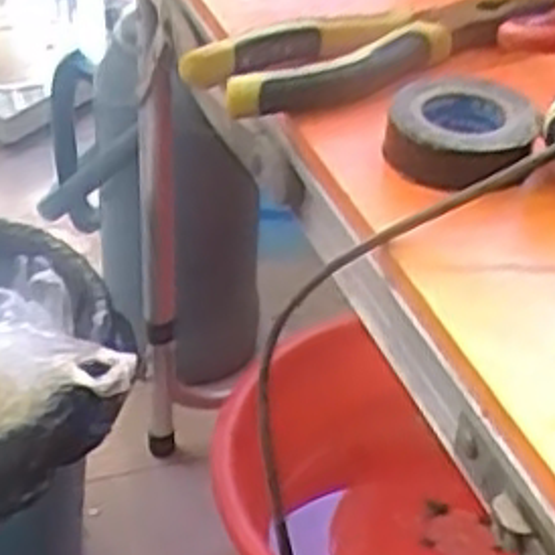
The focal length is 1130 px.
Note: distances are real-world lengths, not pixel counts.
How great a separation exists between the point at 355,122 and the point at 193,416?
0.589 meters

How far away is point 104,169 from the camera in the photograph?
92.2 cm

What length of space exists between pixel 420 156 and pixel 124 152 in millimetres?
520

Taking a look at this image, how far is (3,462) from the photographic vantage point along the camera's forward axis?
0.716 m

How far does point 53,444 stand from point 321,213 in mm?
338

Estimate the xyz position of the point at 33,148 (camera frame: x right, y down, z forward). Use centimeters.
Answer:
(-28.6, -15.1, 131.2)

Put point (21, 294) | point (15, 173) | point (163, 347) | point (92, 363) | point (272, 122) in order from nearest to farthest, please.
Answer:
point (272, 122) < point (92, 363) < point (21, 294) < point (163, 347) < point (15, 173)

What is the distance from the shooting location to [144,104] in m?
0.756

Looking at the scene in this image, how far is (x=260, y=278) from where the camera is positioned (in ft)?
3.634

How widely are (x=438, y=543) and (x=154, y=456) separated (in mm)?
261

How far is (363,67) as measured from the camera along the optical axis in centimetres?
44.9

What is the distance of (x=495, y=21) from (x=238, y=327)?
0.642 metres

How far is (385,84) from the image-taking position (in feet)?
1.485

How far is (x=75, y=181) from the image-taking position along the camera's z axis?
953 mm

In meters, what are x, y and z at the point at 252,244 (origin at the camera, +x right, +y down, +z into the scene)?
(-0.025, -0.032, 1.097)

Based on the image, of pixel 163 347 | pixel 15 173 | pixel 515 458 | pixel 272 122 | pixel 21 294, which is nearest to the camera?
pixel 515 458

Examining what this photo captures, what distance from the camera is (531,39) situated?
1.598 ft

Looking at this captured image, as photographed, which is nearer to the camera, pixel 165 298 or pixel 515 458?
pixel 515 458

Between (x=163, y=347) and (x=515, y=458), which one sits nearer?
(x=515, y=458)

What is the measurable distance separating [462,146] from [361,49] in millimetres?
72

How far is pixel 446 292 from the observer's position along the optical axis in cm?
36.2

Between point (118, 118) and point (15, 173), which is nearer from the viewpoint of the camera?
point (118, 118)

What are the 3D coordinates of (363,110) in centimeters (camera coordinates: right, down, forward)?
(3.3, -6.5, 45.1)
